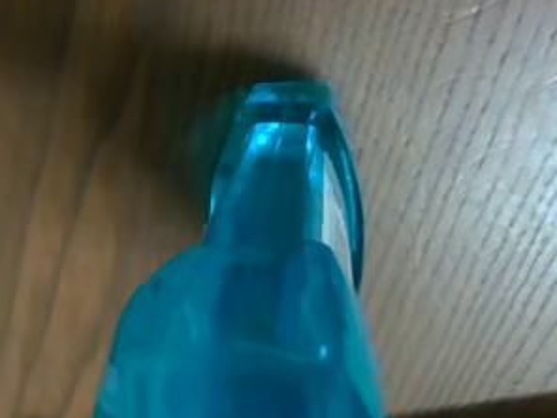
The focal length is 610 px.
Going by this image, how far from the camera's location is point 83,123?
18.7cm

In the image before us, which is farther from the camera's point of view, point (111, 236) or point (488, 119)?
point (111, 236)

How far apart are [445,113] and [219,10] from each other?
6.8 centimetres

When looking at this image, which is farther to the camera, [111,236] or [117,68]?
[111,236]

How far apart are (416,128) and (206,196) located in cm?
6.6

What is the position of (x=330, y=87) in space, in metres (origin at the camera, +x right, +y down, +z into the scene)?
(0.014, -0.034, 0.174)

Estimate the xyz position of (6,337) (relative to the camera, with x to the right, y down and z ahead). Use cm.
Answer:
(-10.1, 4.8, 22.1)

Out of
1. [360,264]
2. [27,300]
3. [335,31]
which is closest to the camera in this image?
[335,31]

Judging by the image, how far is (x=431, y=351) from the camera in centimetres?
20.2

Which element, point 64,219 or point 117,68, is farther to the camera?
point 64,219

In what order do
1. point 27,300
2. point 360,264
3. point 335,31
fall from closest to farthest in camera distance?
point 335,31
point 360,264
point 27,300

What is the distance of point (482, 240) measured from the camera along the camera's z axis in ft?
0.61

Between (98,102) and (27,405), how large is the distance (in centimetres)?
12.7

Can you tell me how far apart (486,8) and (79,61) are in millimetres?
113

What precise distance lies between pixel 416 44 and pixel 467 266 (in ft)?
0.23

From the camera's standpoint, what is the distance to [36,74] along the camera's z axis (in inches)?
7.20

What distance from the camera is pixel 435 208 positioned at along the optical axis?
18.3 cm

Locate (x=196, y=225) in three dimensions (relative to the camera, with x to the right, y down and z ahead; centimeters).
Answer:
(-2.6, 0.5, 19.4)

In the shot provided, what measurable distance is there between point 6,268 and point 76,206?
0.04 metres

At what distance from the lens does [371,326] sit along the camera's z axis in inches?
7.90

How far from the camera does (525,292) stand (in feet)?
0.62

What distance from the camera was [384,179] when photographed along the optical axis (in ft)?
0.60

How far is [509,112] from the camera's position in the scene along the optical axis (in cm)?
17.1
